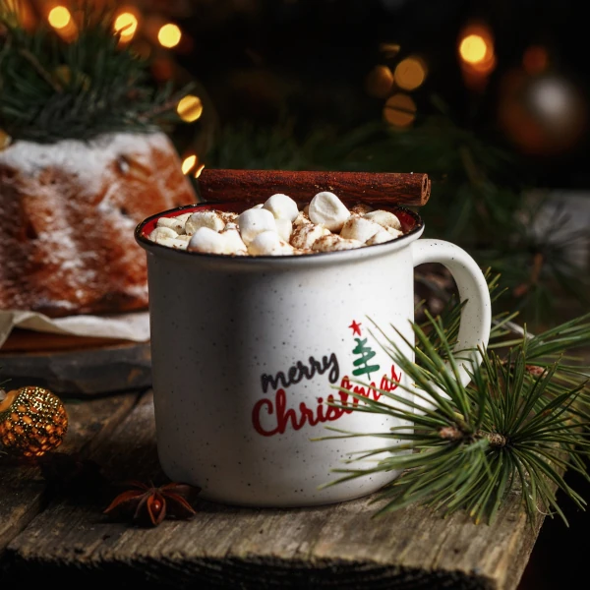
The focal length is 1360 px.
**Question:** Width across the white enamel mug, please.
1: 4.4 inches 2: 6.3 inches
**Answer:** 1

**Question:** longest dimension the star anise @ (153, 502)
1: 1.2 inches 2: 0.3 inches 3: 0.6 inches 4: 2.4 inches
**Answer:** 1

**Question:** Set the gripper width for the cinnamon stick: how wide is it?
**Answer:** 0.4 inches.

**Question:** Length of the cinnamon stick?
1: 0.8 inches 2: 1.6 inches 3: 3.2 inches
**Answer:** 3

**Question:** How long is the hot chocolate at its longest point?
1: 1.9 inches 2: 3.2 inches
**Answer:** 2

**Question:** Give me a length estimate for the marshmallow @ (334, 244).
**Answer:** 0.6 inches.

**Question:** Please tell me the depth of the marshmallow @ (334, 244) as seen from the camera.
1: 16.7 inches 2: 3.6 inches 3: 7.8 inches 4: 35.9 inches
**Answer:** 1

